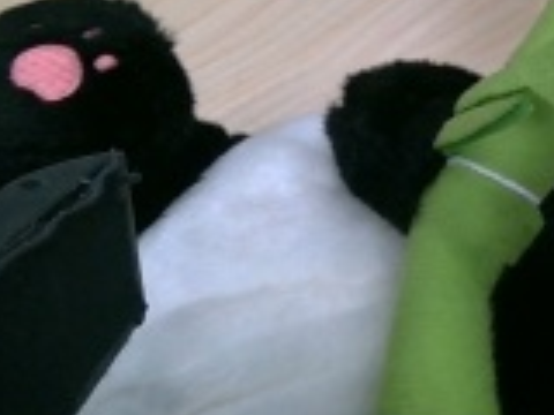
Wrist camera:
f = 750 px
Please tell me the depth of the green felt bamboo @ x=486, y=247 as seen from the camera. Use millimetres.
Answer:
117
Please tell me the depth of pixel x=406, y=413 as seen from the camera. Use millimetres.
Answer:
111
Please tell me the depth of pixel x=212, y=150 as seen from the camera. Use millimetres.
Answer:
164
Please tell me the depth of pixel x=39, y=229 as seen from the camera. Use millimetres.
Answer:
75
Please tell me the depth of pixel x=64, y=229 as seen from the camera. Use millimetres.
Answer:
77
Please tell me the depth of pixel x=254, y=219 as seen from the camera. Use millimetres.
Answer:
138
